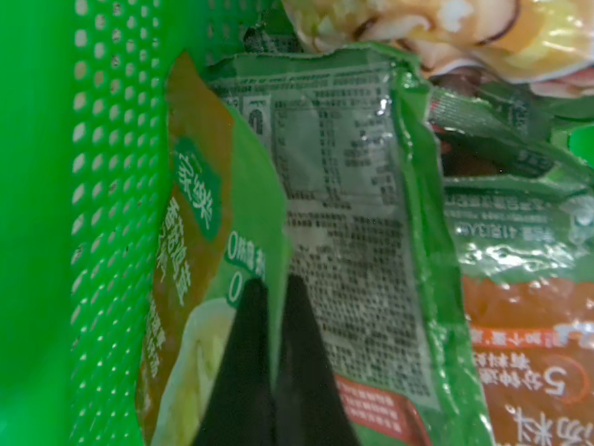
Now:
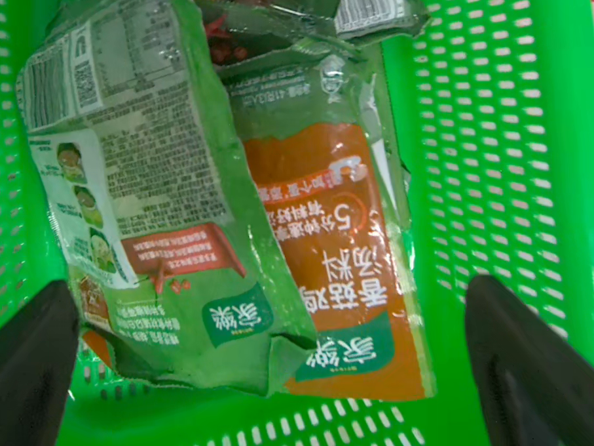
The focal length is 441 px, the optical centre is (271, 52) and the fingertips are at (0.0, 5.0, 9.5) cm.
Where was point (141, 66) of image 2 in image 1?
[338, 182]
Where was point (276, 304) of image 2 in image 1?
out of view
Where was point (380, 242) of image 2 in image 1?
out of view
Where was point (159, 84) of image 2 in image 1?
[358, 209]
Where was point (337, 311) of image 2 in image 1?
out of view
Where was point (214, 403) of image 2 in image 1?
out of view
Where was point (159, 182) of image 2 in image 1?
[339, 321]
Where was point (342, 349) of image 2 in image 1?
out of view
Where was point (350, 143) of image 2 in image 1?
[587, 306]
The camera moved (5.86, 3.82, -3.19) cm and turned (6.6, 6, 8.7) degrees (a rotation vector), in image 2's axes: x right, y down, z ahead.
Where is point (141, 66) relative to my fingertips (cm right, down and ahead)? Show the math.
In image 1: (338, 182)
Lens distortion: small
Without the rotation = (338, 182) rotated by (-6.6, -6, -8.7) degrees = (316, 228)
Parallax in x = 316 − 141 = 175 px
Pixels from centre = 316 − 271 = 45 px
Depth = (focal length × move right − pixels from centre × move ahead) ÷ parallax = (441 × 5.86 − 45 × (-3.19)) ÷ 175 = (2584.26 − (-143.55)) ÷ 175 = 2727.81 ÷ 175 = 15.6 cm
Right of the camera = (x − centre x) × depth ÷ focal length = (141 − 271) × 15.6 ÷ 441 = -4.6 cm
Down from the camera = (y − centre y) × depth ÷ focal length = (66 − 52) × 15.6 ÷ 441 = 0.5 cm
From the fingertips = (right, down, depth) − fingertips = (-4.6, 0.5, 15.6) − (0.0, 5.0, 9.5) = (-4.6, -4.5, 6.1) cm
If I closed now, would that point be between the fingertips? no
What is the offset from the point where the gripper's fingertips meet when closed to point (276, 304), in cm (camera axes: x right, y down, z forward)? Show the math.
In image 1: out of view, so can't triangulate
Estimated depth ≈ 14.4 cm
Right of the camera ≈ 0.1 cm
Down from the camera ≈ 7.7 cm
From the fingertips = (right, down, depth) − fingertips = (0.1, 7.7, 14.4) − (0.0, 5.0, 9.5) = (0.1, 2.7, 4.9) cm
If I closed now, would that point be between the fingertips? no
